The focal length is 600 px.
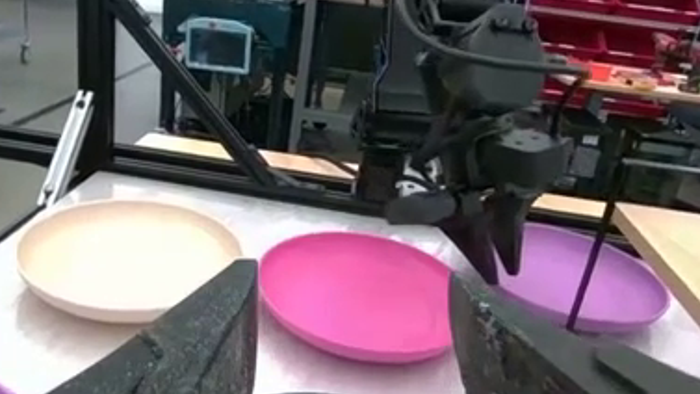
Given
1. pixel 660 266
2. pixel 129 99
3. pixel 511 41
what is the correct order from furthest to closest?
pixel 129 99
pixel 511 41
pixel 660 266

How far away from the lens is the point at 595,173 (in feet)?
8.80

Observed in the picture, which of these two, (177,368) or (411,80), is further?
(411,80)

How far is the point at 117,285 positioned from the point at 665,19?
382.9 cm

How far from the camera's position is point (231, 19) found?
2.45 m

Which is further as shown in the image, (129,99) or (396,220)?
(129,99)

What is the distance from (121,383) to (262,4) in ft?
8.30

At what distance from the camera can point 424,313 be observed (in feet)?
1.75

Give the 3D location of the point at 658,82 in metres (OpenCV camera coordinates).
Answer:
(1.326, -0.499, 2.737)

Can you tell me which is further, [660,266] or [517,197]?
[517,197]

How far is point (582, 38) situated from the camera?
12.172 ft

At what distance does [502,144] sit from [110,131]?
467mm

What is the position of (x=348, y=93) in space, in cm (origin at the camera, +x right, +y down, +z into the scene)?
(-1.6, -49.0, 286.0)

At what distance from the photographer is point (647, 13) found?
3.59m

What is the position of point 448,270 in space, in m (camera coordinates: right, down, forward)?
(0.089, 0.068, 0.575)

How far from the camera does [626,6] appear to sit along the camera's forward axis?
3.60 metres

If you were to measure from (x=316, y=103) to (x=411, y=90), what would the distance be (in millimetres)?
2182

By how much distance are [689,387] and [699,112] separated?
10.499 ft

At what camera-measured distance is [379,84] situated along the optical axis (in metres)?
0.65

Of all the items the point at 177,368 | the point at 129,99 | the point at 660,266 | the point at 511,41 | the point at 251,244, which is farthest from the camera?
the point at 129,99

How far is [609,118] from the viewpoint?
285.2 centimetres

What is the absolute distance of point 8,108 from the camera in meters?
2.98

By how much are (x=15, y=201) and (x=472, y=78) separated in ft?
7.66
